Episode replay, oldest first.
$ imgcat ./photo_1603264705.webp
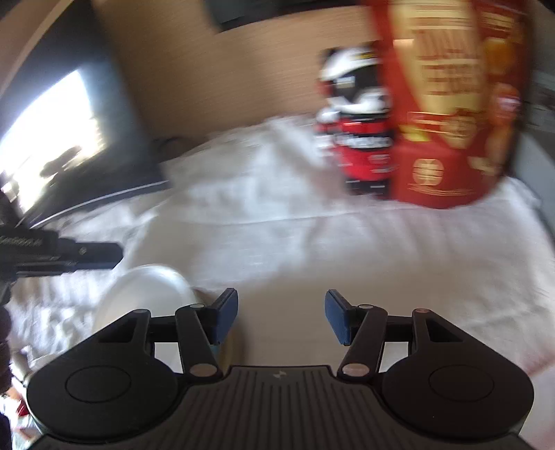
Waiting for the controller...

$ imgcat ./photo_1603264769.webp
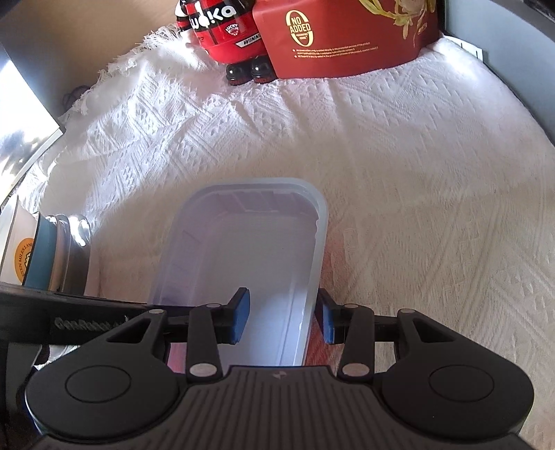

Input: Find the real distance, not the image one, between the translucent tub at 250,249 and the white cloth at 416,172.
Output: Around 0.143 m
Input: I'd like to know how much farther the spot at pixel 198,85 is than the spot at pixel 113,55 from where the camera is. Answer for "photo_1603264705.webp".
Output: Around 0.150 m
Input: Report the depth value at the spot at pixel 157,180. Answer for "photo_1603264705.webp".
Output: Around 0.427 m
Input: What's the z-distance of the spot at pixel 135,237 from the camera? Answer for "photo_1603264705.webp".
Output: Around 0.422 m
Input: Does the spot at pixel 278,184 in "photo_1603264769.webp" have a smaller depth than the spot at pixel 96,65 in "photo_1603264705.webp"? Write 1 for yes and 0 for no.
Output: 1
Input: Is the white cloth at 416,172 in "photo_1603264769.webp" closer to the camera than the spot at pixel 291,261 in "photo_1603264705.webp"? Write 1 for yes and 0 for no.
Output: 1
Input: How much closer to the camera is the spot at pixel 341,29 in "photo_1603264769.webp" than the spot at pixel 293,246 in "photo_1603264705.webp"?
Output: 0.183 m
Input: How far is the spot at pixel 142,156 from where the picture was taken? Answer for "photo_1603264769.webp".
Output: Around 0.314 m
